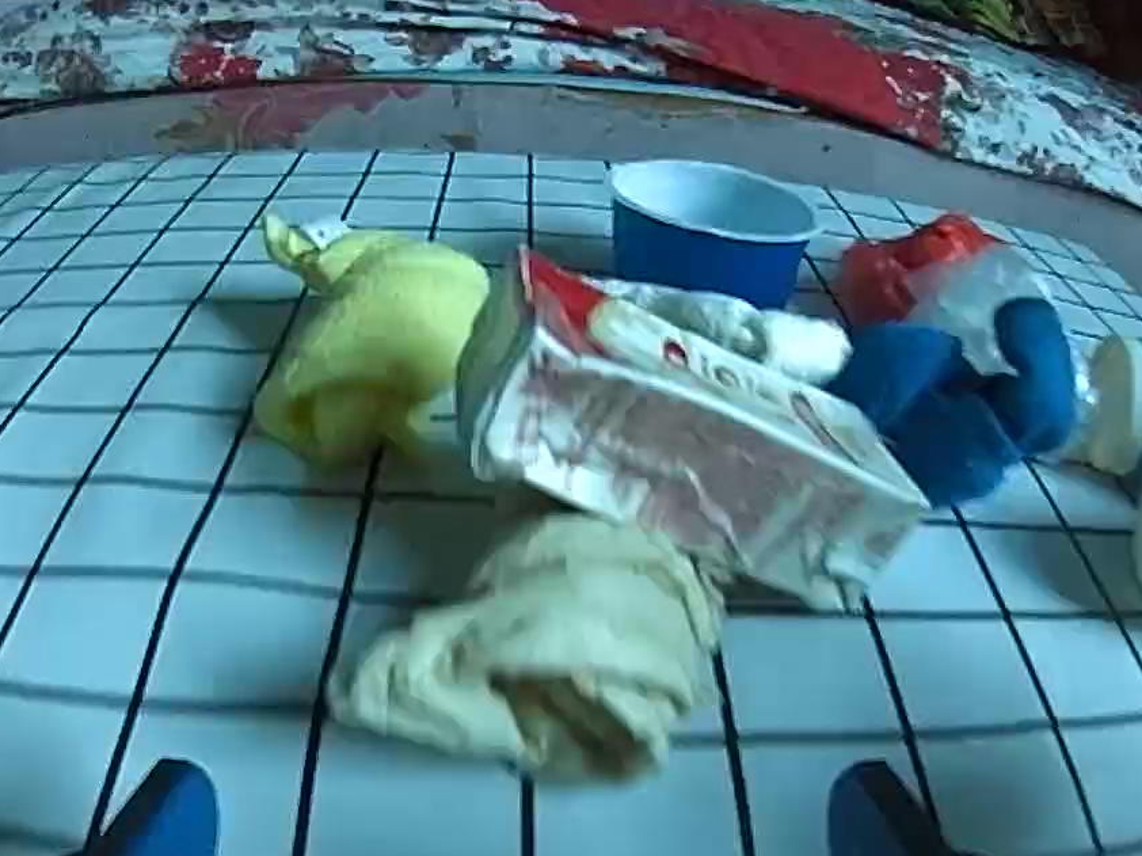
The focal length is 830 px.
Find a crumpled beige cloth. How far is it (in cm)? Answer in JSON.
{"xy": [539, 666], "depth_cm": 14.1}
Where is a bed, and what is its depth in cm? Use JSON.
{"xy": [539, 15], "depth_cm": 46.7}
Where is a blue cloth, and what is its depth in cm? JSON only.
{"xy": [959, 395], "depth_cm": 20.9}
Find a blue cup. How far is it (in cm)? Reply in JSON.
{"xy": [708, 232], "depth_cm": 26.2}
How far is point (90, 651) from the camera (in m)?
0.184
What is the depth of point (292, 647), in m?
0.190
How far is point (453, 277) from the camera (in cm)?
24.1
